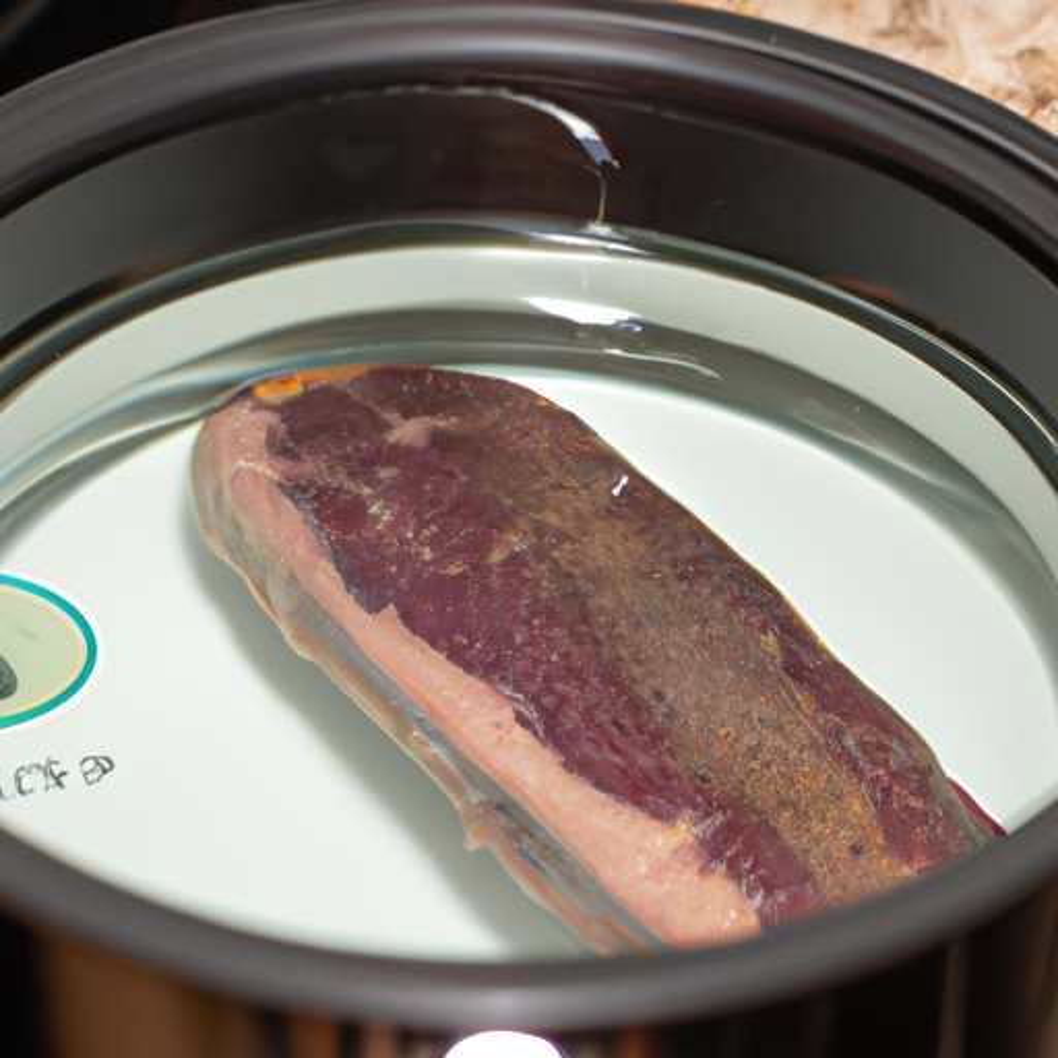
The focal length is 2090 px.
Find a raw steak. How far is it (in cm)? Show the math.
Position in the image: (567, 654)
Endpoints: (226, 406), (895, 883)
Span in pixels = sqrt((895 - 226)^2 + (883 - 406)^2) = 822 px
Physical span: about 18.0 cm
Distance from the camera = focal length * physical span / span in pixels = 2090 * 18.0 / 822 = 45.8 cm
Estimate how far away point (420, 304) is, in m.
0.565
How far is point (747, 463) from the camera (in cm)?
53.4
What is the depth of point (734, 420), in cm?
54.7
